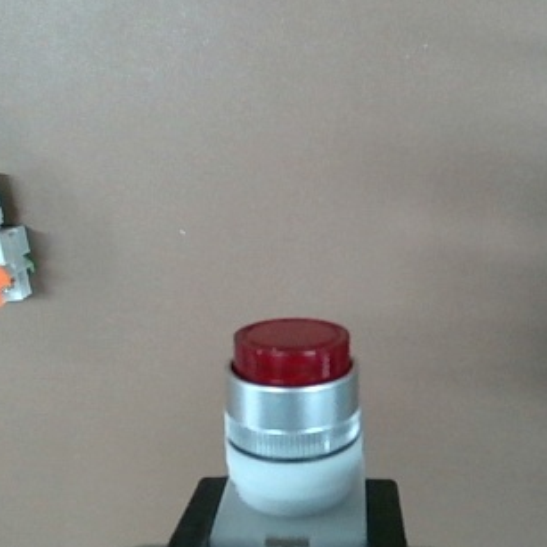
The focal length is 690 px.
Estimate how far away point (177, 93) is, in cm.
33.1
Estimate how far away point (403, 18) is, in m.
0.323
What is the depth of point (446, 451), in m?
0.385
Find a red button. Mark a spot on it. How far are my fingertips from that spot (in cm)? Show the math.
Where the fingertips would meet: pixel (295, 543), depth ≈ 16.4 cm
Red button: pixel (280, 353), depth ≈ 13.0 cm
Ahead = object depth - fingertip depth = 13.0 - 16.4 = -3.4 cm
Right of the fingertips ≈ -0.1 cm
Down from the fingertips ≈ -4.9 cm
Total distance = sqrt(ahead^2 + right^2 + down^2) = sqrt((-3.4)^2 + (-0.1)^2 + (-4.9)^2) = 6.0 cm
